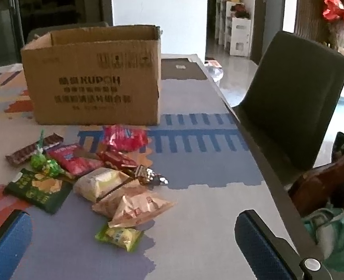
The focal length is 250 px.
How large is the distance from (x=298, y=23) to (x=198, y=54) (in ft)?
4.69

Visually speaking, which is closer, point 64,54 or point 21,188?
point 21,188

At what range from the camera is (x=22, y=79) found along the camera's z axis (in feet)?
2.07

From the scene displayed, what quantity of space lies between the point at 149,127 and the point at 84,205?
0.19 meters

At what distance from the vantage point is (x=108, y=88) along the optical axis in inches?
14.93

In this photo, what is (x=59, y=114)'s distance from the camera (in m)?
0.40

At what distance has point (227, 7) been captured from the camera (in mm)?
3468

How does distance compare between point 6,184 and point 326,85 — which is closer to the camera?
point 6,184

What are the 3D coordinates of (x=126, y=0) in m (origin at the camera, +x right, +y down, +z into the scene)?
(-0.253, -0.861, 1.333)

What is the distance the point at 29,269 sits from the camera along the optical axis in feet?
0.63

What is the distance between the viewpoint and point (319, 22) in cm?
208.4

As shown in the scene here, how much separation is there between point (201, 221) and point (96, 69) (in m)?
0.27

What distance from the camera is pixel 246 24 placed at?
3.28 m

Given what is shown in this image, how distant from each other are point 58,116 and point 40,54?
11.9 centimetres

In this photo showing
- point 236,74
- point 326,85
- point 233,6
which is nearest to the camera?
point 326,85

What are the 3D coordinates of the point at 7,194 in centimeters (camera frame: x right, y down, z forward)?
(-21.7, 7.6, 27.2)

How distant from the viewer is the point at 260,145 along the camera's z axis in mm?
792
